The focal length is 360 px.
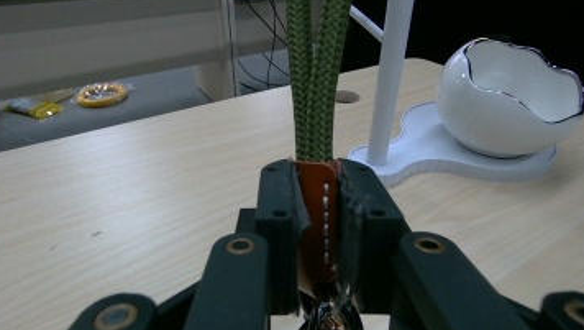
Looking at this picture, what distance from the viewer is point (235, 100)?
0.532 metres

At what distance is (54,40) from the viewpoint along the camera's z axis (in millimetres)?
1332

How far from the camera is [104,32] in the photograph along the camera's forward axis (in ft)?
4.613

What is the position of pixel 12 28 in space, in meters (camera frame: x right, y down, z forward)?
(-0.997, -0.486, 1.246)

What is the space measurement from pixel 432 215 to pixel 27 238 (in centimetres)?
35.0

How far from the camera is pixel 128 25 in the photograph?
1439mm

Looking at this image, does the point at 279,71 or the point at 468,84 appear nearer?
the point at 468,84

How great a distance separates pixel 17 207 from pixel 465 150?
0.453 metres

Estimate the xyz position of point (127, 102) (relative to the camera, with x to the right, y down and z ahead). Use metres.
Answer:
(-0.996, -0.377, 2.132)

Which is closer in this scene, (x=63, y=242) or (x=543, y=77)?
(x=63, y=242)

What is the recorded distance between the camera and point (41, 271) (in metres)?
0.263

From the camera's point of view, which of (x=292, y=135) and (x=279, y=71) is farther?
(x=279, y=71)

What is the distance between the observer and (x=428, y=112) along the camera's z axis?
46.8 centimetres

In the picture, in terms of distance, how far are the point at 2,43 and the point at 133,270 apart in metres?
1.444

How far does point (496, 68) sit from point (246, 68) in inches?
79.51

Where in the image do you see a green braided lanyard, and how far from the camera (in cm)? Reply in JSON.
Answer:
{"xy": [312, 66], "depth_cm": 8.1}

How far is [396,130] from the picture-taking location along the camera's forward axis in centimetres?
45.8

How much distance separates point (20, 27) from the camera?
1.255 meters
